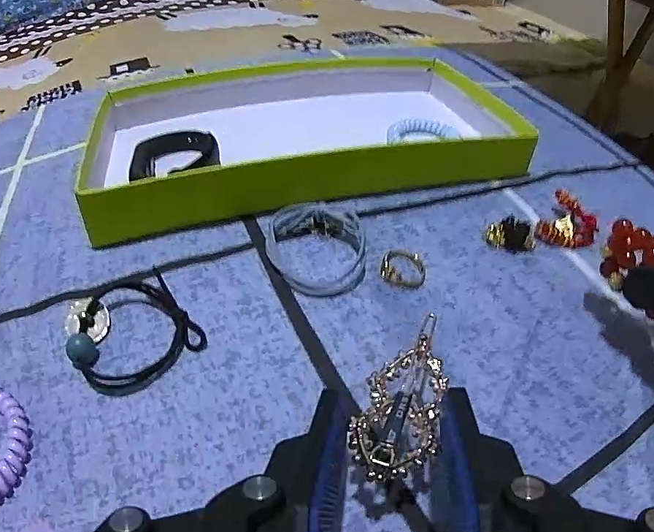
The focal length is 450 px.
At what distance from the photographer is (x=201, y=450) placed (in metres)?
0.14

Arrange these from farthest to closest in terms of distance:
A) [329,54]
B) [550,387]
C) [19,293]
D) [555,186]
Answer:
[329,54] > [555,186] > [19,293] > [550,387]

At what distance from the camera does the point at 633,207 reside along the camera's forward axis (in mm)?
268

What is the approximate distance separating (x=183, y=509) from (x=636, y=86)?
1.18m

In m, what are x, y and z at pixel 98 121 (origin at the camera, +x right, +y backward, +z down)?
(-0.157, -0.264, -0.096)

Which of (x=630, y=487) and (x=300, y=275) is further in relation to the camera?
(x=300, y=275)

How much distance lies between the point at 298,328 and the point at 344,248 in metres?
0.05

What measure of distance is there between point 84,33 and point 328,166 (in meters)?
1.01

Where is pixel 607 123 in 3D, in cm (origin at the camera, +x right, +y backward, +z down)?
(60.9, -81.9, -32.7)

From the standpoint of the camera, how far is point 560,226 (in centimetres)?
22.9

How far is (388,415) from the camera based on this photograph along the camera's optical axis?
4.84 inches

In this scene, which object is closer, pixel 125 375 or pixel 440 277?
pixel 125 375

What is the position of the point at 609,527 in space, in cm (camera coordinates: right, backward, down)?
(5.0, -6.0, 4.8)

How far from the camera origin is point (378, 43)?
0.75 metres

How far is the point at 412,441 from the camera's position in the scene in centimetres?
12.1

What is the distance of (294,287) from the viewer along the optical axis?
0.20m

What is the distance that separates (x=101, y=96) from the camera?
0.37m

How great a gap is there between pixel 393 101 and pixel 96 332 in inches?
11.60

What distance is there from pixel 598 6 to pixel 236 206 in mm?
1389

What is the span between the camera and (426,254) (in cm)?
21.9

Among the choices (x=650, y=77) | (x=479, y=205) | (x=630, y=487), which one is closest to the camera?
(x=630, y=487)

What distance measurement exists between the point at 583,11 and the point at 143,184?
4.727ft

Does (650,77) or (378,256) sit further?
(650,77)
